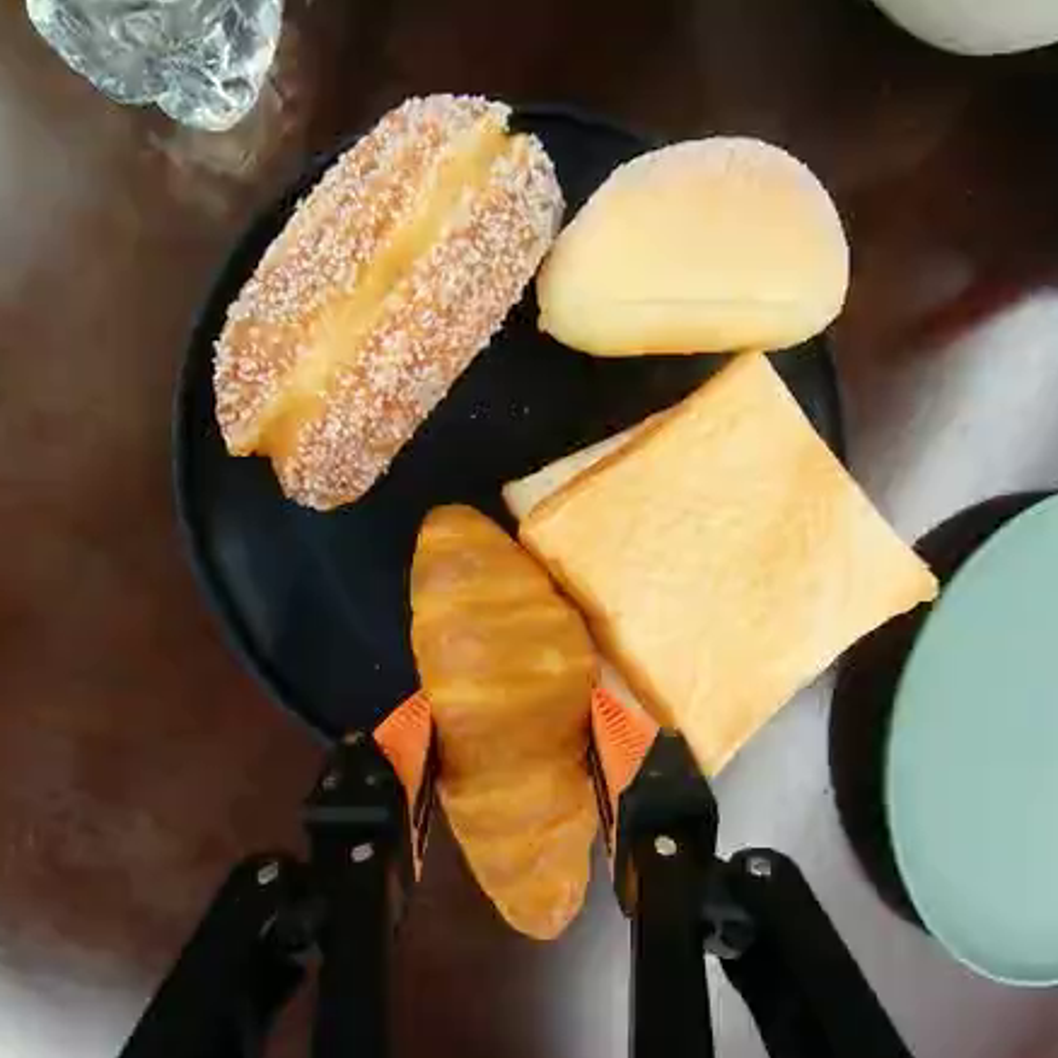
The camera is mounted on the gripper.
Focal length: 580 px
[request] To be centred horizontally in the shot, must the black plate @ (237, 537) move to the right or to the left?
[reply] right
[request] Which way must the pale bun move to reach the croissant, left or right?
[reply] left
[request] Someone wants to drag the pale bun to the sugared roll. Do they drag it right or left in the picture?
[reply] left
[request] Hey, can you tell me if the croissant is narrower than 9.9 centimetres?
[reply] yes
